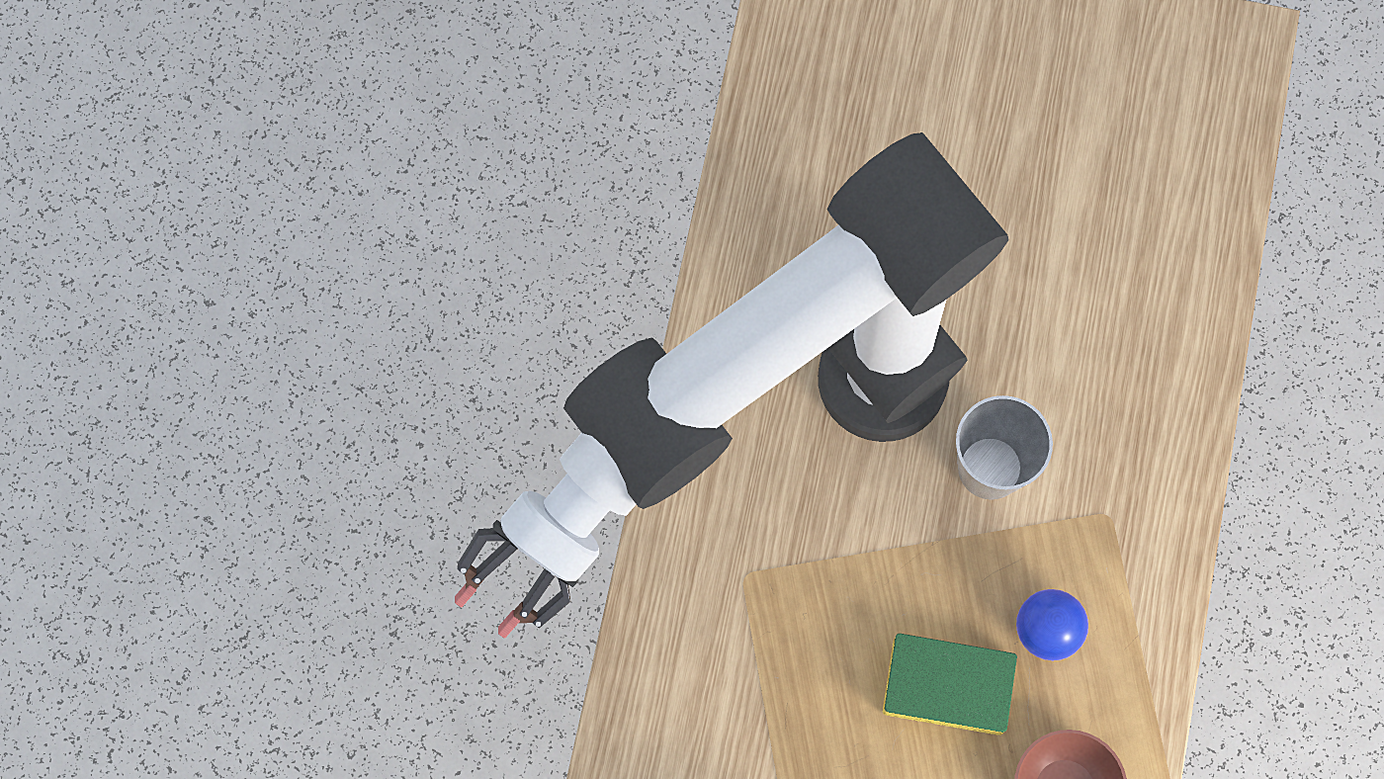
Which is nearer in depth, the cup @ <1001, 446> or pixel <621, 360>?
Pixel <621, 360>
What's the distance to the ball @ <1052, 625> from the camera position?
2.11 meters
does the camera sit more than 4 meters from the sponge @ <950, 684>
(yes/no)
No
How far away from the viewer does pixel <923, 672> sit?
2.13 meters
